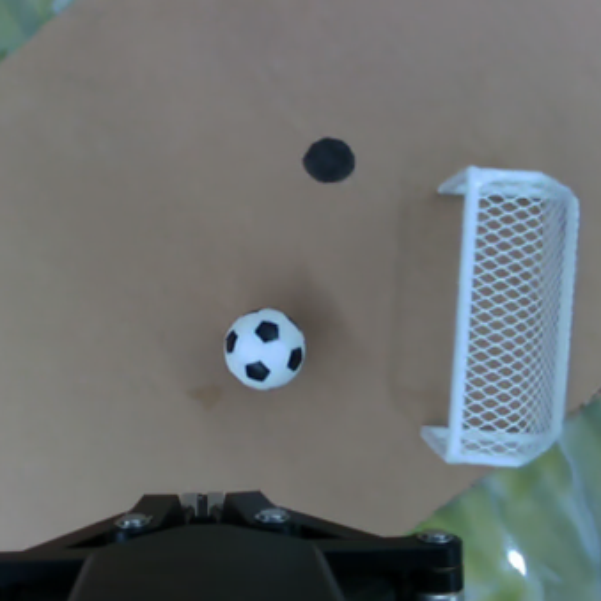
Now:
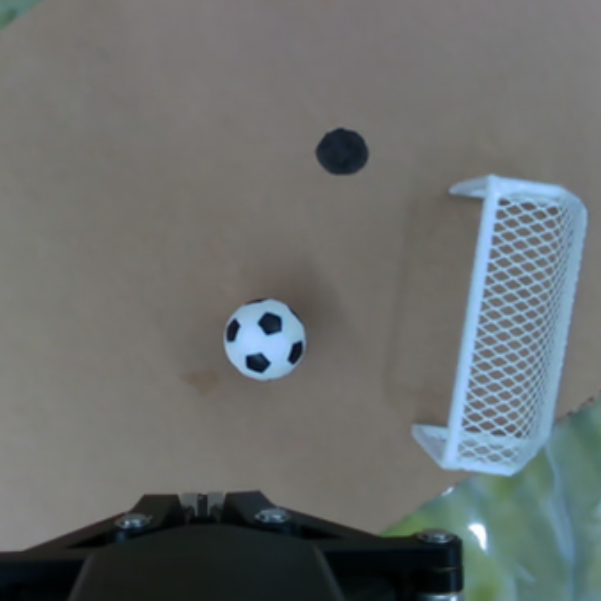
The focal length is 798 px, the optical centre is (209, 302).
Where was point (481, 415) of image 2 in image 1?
[483, 406]
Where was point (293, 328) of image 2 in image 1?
[291, 335]
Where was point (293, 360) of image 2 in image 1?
[293, 367]
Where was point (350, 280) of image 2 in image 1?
[346, 286]
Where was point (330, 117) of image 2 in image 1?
[315, 128]
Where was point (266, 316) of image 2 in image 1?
[263, 324]
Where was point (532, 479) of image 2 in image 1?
[549, 476]
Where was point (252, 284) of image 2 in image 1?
[250, 297]
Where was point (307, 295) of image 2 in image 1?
[305, 304]
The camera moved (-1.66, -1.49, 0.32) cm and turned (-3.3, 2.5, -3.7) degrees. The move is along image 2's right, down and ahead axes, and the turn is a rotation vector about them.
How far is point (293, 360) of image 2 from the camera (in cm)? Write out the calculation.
Same point in image 1: (293, 367)
Lens distortion: small
Without the rotation = (293, 367) rotated by (3.3, -2.5, 3.7) degrees = (255, 325)
Parallax in x = 255 - 293 = -38 px
Pixels from centre = 255 - 209 = 46 px
Depth = (focal length × move right - pixels from centre × move ahead) / parallax = (798 × (-1.66) - 46 × 0.32) / (-38) = (-1324.68 - 14.72) / (-38) = -1339.4 / (-38) = 35.2 cm
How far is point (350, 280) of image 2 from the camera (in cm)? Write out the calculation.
Same point in image 1: (346, 286)
Lens distortion: small
Without the rotation = (346, 286) rotated by (3.3, -2.5, 3.7) degrees = (313, 248)
Parallax in x = 313 - 350 = -37 px
Pixels from centre = 313 - 209 = 104 px
Depth = (focal length × move right - pixels from centre × move ahead) / parallax = (798 × (-1.66) - 104 × 0.32) / (-37) = (-1324.68 - 33.28) / (-37) = -1357.96 / (-37) = 36.7 cm
